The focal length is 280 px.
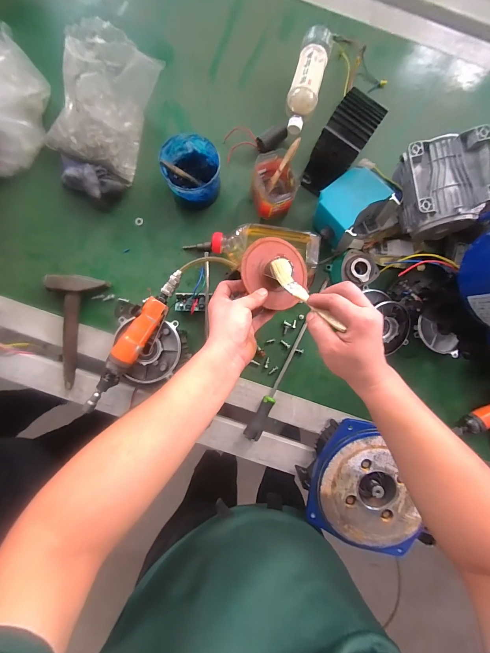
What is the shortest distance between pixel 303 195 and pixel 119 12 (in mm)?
593

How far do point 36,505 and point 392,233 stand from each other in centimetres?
74.6

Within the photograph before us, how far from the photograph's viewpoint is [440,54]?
25.17 inches

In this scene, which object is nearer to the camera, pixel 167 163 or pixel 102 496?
pixel 102 496

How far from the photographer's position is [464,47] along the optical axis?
0.65 meters

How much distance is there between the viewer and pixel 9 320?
0.60 meters

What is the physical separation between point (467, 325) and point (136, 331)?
0.67 meters

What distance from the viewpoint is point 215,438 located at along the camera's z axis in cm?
61.7

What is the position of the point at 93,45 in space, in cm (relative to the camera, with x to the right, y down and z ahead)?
(-27.8, -51.8, 50.8)

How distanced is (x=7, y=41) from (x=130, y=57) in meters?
0.20

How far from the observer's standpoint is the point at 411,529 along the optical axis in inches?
18.12

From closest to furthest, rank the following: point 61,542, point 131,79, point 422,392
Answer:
point 61,542 < point 131,79 < point 422,392

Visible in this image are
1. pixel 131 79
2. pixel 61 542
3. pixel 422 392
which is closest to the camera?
pixel 61 542

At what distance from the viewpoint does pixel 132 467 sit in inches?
11.26

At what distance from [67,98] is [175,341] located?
51.9cm

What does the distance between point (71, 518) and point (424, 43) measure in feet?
3.55

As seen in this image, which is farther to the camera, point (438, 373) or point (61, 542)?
point (438, 373)

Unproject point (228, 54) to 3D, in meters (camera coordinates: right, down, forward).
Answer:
(-0.037, -0.611, 0.619)

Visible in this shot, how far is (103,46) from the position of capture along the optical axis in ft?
1.66

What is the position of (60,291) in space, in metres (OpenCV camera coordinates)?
(-0.394, -0.075, 0.589)

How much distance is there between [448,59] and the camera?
0.64m

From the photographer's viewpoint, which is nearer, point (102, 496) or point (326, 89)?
point (102, 496)

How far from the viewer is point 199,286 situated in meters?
0.58
